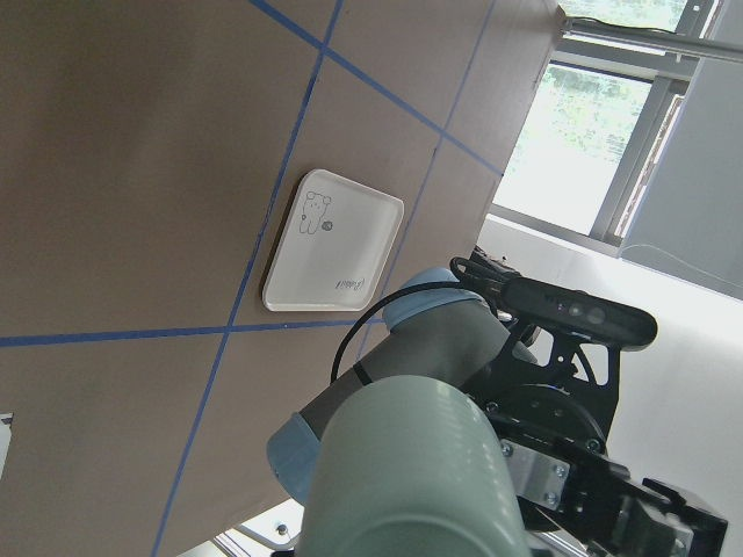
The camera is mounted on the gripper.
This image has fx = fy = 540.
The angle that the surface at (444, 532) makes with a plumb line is 19 degrees.
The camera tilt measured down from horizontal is 28 degrees.
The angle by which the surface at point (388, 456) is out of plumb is 22 degrees.
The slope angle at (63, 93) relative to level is 0 degrees.
